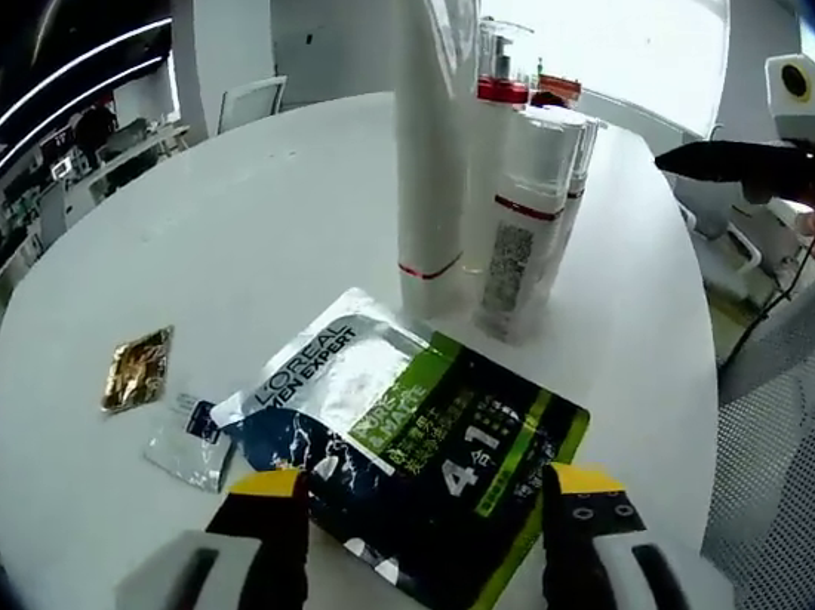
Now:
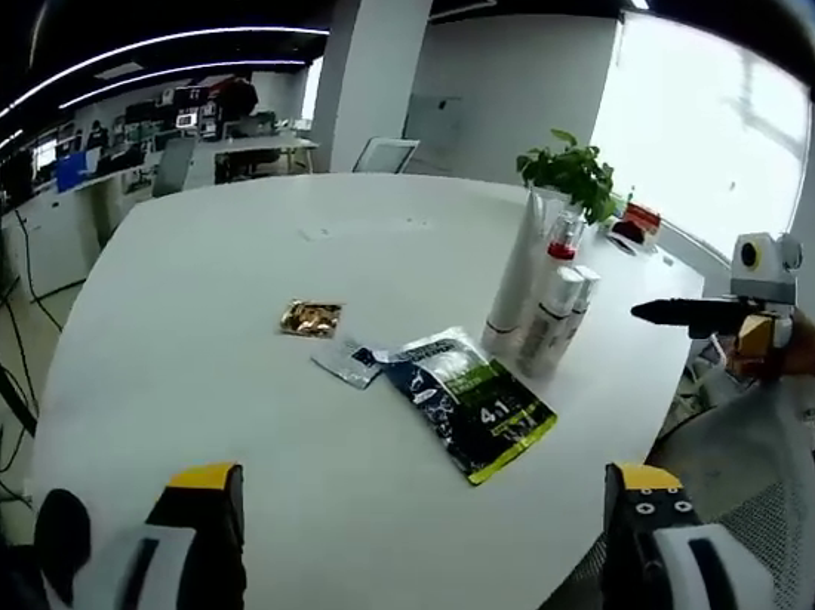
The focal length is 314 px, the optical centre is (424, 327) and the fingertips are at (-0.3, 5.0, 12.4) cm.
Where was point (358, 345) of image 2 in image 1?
[194, 400]
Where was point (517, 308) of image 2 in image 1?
[450, 219]
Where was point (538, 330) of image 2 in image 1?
[511, 253]
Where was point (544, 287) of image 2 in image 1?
[494, 163]
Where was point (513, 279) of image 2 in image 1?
[421, 157]
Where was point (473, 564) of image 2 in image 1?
out of view
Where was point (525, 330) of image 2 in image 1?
[479, 259]
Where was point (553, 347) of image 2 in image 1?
[544, 276]
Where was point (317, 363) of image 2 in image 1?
[147, 458]
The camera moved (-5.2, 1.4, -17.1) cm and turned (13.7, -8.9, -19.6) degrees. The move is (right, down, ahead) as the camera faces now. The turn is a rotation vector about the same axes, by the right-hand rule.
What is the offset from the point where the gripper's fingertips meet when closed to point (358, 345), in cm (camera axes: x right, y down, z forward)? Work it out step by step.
In image 1: (194, 400)
Lens distortion: too large to triangulate
Depth ≈ 32.5 cm
Right of the camera ≈ -7.0 cm
Down from the camera ≈ 1.8 cm
Offset = (right, down, depth) - fingertips = (-7.0, 1.8, 32.5) - (-0.3, 5.0, 12.4) = (-6.7, -3.2, 20.1) cm
If I closed now, would that point be between the fingertips? no
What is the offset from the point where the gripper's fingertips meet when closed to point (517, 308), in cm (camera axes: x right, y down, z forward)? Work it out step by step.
In image 1: (450, 219)
Lens distortion: too large to triangulate
Depth ≈ 32.0 cm
Right of the camera ≈ 9.8 cm
Down from the camera ≈ -2.0 cm
Offset = (right, down, depth) - fingertips = (9.8, -2.0, 32.0) - (-0.3, 5.0, 12.4) = (10.1, -7.0, 19.6) cm
If I closed now, would that point be between the fingertips? no
